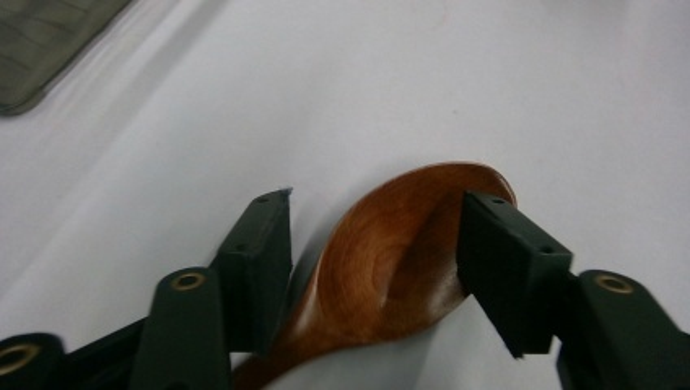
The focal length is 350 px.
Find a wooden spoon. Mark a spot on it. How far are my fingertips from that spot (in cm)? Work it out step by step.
Where the fingertips would meet: at (375, 218), depth ≈ 11.4 cm
Wooden spoon: at (384, 288), depth ≈ 9.3 cm
Forward = object depth - fingertip depth = 9.3 - 11.4 = -2.1 cm
Right of the fingertips ≈ 0.1 cm
Down from the fingertips ≈ 1.7 cm
Distance = √(forward² + right² + down²) = √((-2.1)² + 0.1² + 1.7²) = 2.7 cm
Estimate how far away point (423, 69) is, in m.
0.15
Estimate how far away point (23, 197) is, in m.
0.11
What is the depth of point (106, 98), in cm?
12.9
